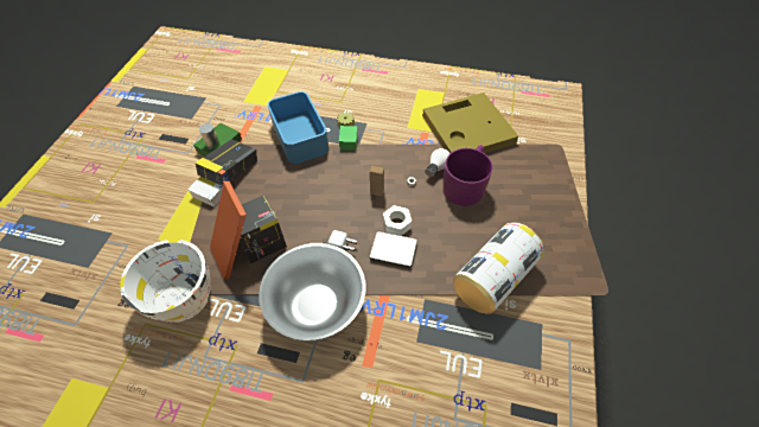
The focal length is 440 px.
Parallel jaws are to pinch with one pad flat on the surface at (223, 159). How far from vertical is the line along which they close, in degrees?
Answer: Roughly 14 degrees.
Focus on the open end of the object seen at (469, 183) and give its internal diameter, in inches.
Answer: Roughly 2.7in.
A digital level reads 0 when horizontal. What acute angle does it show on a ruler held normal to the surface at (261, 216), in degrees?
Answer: Roughly 90 degrees.
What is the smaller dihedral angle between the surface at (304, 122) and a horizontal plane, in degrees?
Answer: Roughly 0 degrees.
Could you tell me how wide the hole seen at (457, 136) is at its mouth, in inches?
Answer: Roughly 1.0in.
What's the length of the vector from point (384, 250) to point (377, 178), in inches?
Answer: Roughly 4.5in.
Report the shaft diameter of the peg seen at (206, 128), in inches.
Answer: Roughly 0.9in.
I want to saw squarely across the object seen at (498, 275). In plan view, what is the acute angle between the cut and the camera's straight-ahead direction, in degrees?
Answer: Roughly 46 degrees.
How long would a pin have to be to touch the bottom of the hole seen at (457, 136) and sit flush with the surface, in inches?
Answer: Roughly 0.4in.
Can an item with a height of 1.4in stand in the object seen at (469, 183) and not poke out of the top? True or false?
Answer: True.
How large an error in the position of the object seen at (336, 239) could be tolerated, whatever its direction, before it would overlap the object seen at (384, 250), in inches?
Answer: Roughly 0.9in.
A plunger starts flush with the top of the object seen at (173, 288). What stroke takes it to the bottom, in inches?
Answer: Roughly 2.4in.
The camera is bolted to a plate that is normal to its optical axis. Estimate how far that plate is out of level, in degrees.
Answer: Roughly 36 degrees.
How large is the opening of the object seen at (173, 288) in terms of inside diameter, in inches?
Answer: Roughly 3.8in.
